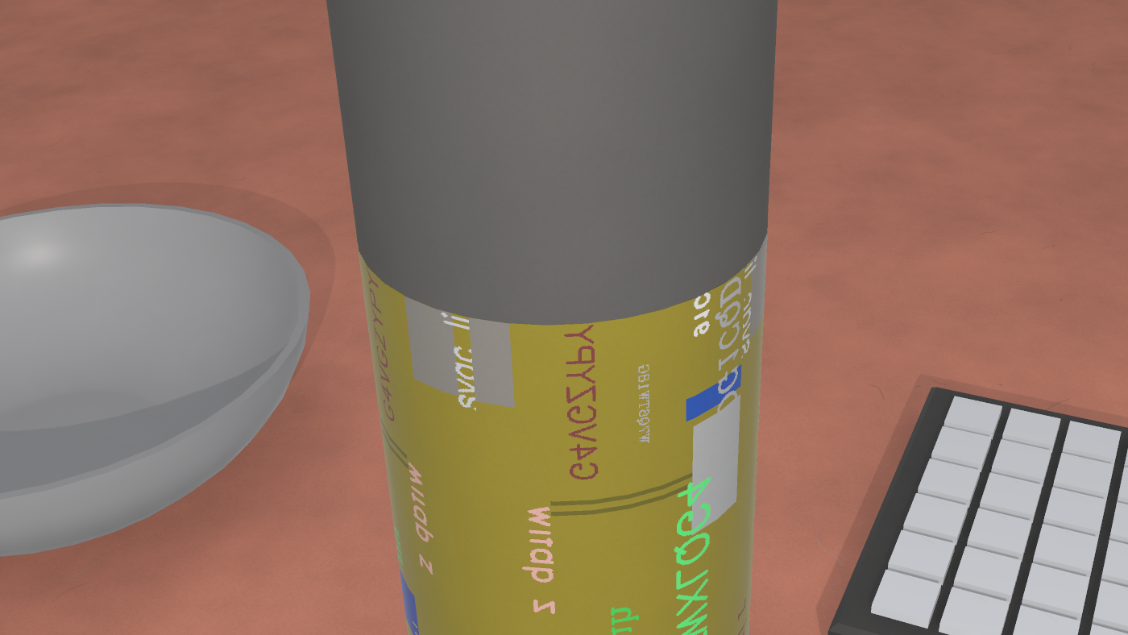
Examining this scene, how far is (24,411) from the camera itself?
50.9 cm

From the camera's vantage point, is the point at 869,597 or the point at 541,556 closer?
the point at 541,556

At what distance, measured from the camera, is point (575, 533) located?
287 mm

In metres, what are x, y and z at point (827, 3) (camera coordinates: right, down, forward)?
(0.166, -0.197, 0.869)

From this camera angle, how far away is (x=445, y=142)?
24.6 centimetres

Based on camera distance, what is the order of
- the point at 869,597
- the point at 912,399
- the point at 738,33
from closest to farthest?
1. the point at 738,33
2. the point at 869,597
3. the point at 912,399

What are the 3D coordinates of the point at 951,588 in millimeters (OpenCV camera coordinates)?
(110, 77, 393)

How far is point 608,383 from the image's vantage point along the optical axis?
268 mm

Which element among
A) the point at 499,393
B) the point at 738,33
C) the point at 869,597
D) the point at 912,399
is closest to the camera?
the point at 738,33

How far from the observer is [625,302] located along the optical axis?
0.26 meters

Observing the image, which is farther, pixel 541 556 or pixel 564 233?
pixel 541 556

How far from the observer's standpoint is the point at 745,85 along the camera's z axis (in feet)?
0.83

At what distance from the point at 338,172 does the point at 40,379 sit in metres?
0.21

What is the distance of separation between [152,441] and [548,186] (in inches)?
11.47

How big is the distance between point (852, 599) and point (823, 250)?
23.3cm

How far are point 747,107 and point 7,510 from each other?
0.25 metres

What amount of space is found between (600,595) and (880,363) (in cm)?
25.6

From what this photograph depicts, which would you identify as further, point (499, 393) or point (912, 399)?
point (912, 399)

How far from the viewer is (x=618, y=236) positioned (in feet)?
0.83

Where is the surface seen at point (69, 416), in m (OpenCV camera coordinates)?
(-0.181, 0.036, 0.505)

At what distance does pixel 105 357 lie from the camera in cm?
53.1

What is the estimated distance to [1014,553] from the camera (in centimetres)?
40.6

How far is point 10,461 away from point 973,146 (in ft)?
1.52
